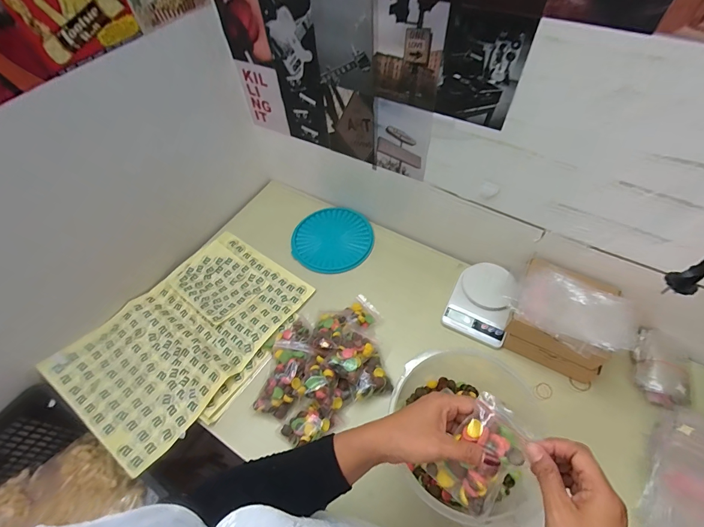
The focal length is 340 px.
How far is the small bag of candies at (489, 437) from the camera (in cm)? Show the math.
Endpoints: (512, 412), (446, 494)
Physical size ≈ 11.1 cm
Apparent size = √((512 - 446)² + (494 - 412)²) = 105 px
Distance = focal length × physical size / apparent size = 340 × 11.1 / 105 = 35.9 cm
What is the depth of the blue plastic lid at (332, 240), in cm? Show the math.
Endpoints: (290, 240), (374, 240)
Physical size ≈ 21.8 cm
Apparent size = 374 - 290 = 84 px
Distance = focal length × physical size / apparent size = 340 × 21.8 / 84 = 88.2 cm
